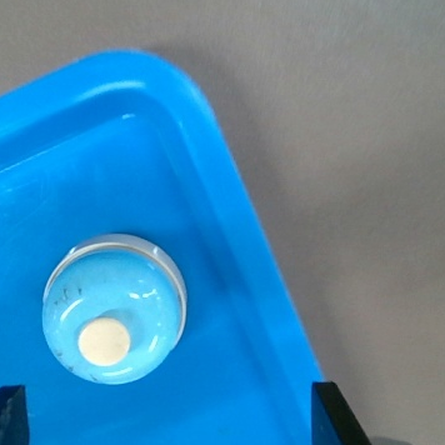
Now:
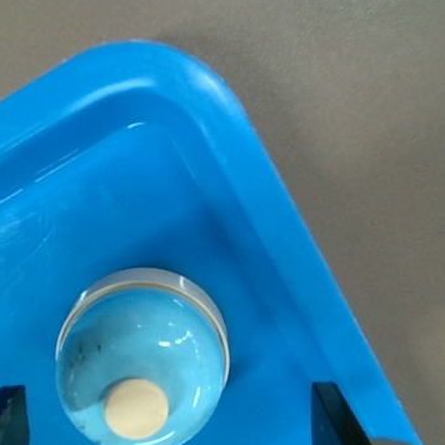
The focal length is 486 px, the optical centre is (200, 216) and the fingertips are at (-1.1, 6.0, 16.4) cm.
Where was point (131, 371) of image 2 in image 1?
[103, 312]
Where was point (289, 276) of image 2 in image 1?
[238, 252]
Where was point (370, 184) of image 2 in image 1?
[316, 185]
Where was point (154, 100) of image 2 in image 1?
[144, 99]
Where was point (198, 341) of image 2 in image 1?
[161, 298]
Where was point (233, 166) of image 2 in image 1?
[201, 159]
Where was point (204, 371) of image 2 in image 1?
[163, 322]
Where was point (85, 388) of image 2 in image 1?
[65, 322]
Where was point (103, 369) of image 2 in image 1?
[81, 308]
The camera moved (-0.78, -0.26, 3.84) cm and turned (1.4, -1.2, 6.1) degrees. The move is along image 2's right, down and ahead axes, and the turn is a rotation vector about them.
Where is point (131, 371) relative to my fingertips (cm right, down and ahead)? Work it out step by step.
In image 1: (103, 312)
Lens distortion: small
Corrected for the turn = (103, 312) rotated by (-1.4, 1.2, -6.1) degrees = (124, 333)
Disparity in y = 333 - 371 = -38 px
Pixels from centre = 333 - 216 = 117 px
Depth = (focal length · move down - pixels from centre · move ahead) / disparity = (486 · (-0.26) - 117 · 3.84) / (-38) = (-126.36 - 449.28) / (-38) = -575.64 / (-38) = 15.1 cm
Right of the camera = (x - centre x) · depth / focal length = (131 - 200) · 15.1 / 486 = -2.1 cm
Down from the camera = (y - centre y) · depth / focal length = (371 - 216) · 15.1 / 486 = 4.8 cm
Offset = (right, down, depth) - fingertips = (-2.1, 4.8, 15.1) - (-1.1, 6.0, 16.4) = (-1.0, -1.2, -1.3) cm
If I closed now, would that point be between the fingertips? maybe
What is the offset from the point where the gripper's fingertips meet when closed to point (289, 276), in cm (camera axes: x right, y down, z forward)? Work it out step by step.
In image 1: (238, 252)
Lens distortion: small
Corrected for the turn = (238, 252) rotated by (-1.4, 1.2, -6.1) degrees = (253, 259)
Disparity in x = 253 - 289 = -36 px
Pixels from centre = 253 - 200 = 53 px
Depth = (focal length · move right - pixels from centre · move ahead) / disparity = (486 · (-0.78) - 53 · 3.84) / (-36) = (-379.08 - 203.52) / (-36) = -582.6 / (-36) = 16.2 cm
Right of the camera = (x - centre x) · depth / focal length = (289 - 200) · 16.2 / 486 = 3.0 cm
Down from the camera = (y - centre y) · depth / focal length = (276 - 216) · 16.2 / 486 = 2.0 cm
Offset = (right, down, depth) - fingertips = (3.0, 2.0, 16.2) - (-1.1, 6.0, 16.4) = (4.1, -4.0, -0.2) cm
If I closed now, would that point be between the fingertips? no
